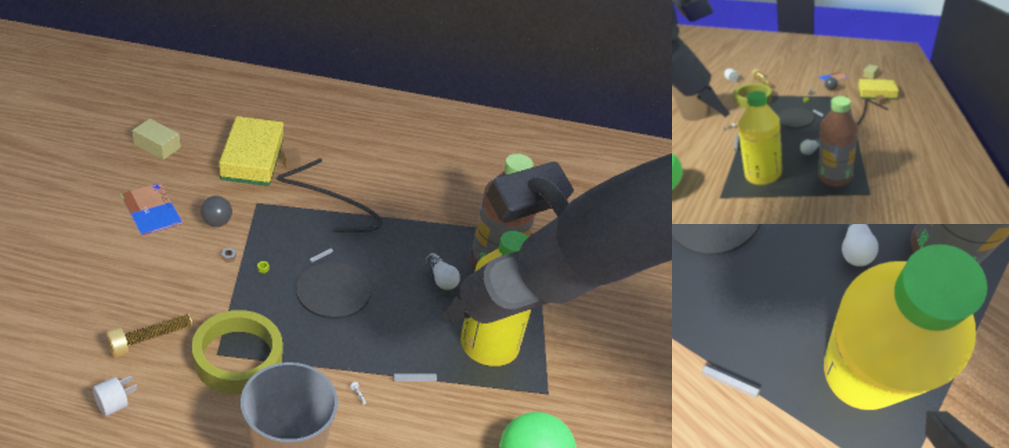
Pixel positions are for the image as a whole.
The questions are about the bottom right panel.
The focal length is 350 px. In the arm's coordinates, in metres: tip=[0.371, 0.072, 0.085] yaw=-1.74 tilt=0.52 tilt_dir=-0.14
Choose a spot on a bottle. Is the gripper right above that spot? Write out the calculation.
Bottle: at (901, 333)
Spot straight below the gripper: (797, 429)
Error right in the image ~ 0.043 m
Error up in the image ~ 0.035 m
Image right, in the arm's axes = (cos(yaw), sin(yaw)) = (cos(-1.74), sin(-1.74)) = (-0.168, -0.986)
Image up, in the arm's axes = (-sin(yaw), cos(yaw)) = (0.986, -0.168)
Move = error right * image right + error up * image up = 0.043 * (-0.168, -0.986) + 0.035 * (0.986, -0.168) = (0.027, -0.048) m
Goal = tip + move = (0.371, 0.072) + (0.027, -0.048) = (0.398, 0.024) m
Length of the move = sqrt(0.027**2 + (-0.048)**2) = 0.055 m
Lined up (within 0.02 m)? 0.055 >= 0.02, so no
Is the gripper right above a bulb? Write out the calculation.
Bulb: at (859, 239)
Spot straight below the gripper: (797, 429)
Error right in the image ~ 0.049 m
Error up in the image ~ 0.143 m
Image right, in the arm's axes = (cos(yaw), sin(yaw)) = (cos(-1.74), sin(-1.74)) = (-0.168, -0.986)
Image up, in the arm's axes = (-sin(yaw), cos(yaw)) = (0.986, -0.168)
Move = error right * image right + error up * image up = 0.049 * (-0.168, -0.986) + 0.143 * (0.986, -0.168) = (0.133, -0.072) m
Goal = tip + move = (0.371, 0.072) + (0.133, -0.072) = (0.504, 0.000) m
Length of the move = sqrt(0.133**2 + (-0.072)**2) = 0.151 m
Lined up (within 0.02 m)? 0.151 >= 0.02, so no
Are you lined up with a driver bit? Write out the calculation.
Driver bit: at (731, 381)
Spot straight below the gripper: (797, 429)
Error right in the image ~ -0.050 m
Error up in the image ~ 0.034 m
Image right, in the arm's axes = (cos(yaw), sin(yaw)) = (cos(-1.74), sin(-1.74)) = (-0.168, -0.986)
Image up, in the arm's axes = (-sin(yaw), cos(yaw)) = (0.986, -0.168)
Move = error right * image right + error up * image up = -0.050 * (-0.168, -0.986) + 0.034 * (0.986, -0.168) = (0.042, 0.044) m
Goal = tip + move = (0.371, 0.072) + (0.042, 0.044) = (0.413, 0.116) m
Length of the move = sqrt(0.042**2 + 0.044**2) = 0.061 m
Lined up (within 0.02 m)? 0.061 >= 0.02, so no
